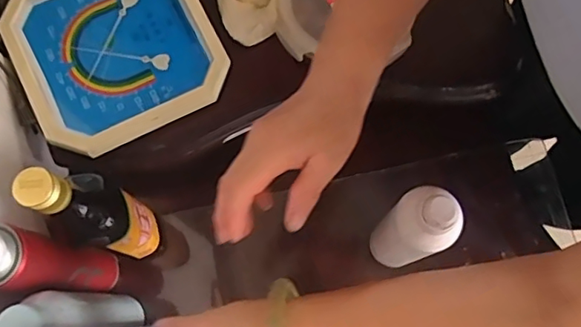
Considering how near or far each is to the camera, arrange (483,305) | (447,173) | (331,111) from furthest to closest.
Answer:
(447,173)
(331,111)
(483,305)

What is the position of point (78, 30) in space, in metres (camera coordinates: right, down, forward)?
(-0.239, -0.150, 0.621)

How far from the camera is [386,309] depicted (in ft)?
1.22

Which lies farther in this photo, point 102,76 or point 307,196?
point 102,76

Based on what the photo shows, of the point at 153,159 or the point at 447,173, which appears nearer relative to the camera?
the point at 153,159

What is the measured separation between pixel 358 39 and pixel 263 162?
0.12 metres

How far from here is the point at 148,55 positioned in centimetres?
61.4

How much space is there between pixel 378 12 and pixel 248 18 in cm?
23.1

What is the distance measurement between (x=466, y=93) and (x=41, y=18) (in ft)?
1.67

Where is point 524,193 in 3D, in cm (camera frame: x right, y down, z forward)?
(32.0, 4.1, 72.7)

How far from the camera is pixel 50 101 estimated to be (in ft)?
1.95

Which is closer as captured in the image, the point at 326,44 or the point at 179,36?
the point at 326,44

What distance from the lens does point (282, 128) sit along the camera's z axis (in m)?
0.38

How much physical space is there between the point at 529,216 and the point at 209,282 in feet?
5.66

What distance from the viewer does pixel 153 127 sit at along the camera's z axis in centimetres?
60.4

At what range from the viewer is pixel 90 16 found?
2.063 ft

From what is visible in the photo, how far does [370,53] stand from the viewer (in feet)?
1.34

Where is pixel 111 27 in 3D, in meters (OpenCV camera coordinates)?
(-0.202, -0.154, 0.623)

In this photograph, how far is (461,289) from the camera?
362mm

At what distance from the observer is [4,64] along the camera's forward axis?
1.972 feet

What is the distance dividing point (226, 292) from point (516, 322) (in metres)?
1.87

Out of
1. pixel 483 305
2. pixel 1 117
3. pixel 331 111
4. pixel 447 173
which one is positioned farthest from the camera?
pixel 447 173

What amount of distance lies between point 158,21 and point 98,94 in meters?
0.11
